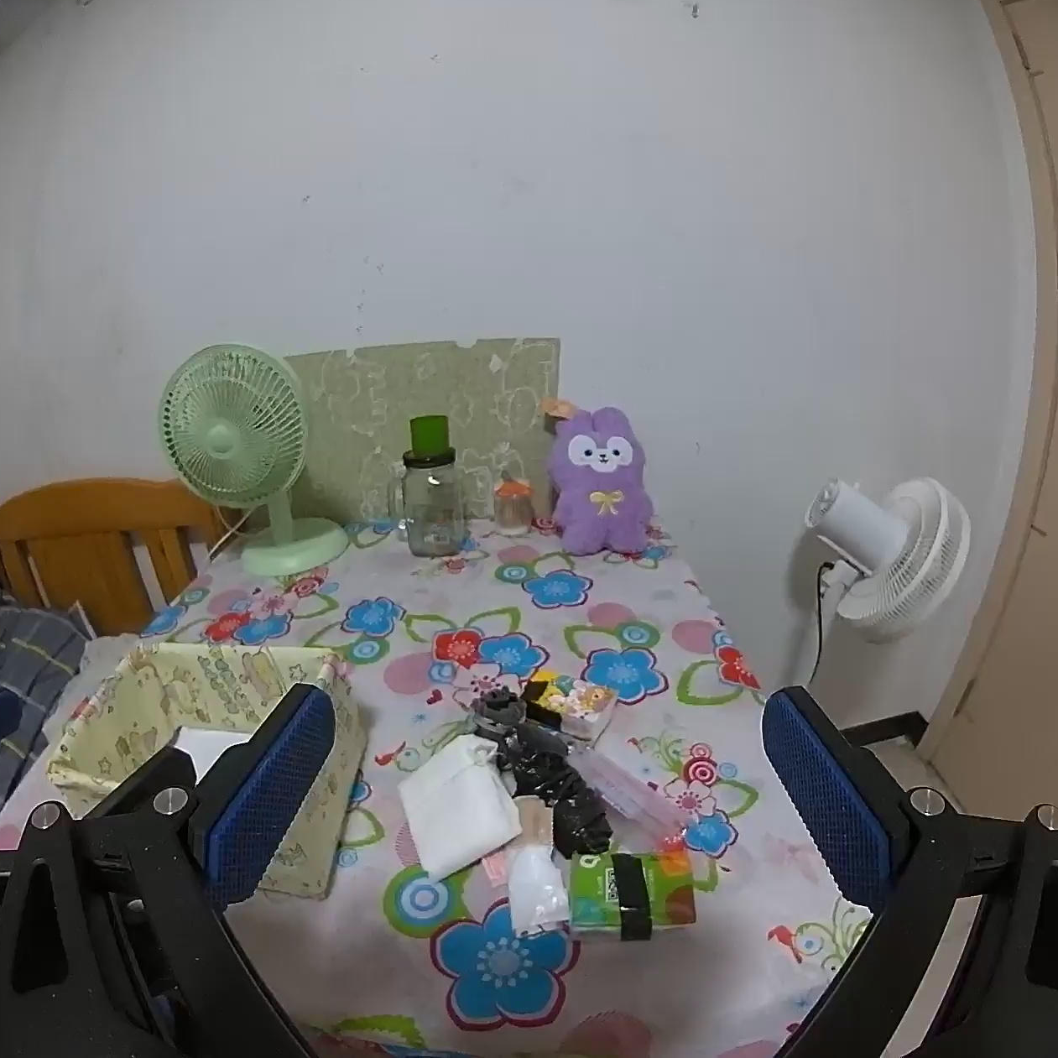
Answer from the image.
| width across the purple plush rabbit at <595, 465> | 12.4 cm |
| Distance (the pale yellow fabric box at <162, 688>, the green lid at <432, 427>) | 45.0 cm |
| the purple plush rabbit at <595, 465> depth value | 70.0 cm |
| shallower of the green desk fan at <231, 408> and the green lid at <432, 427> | The green desk fan |
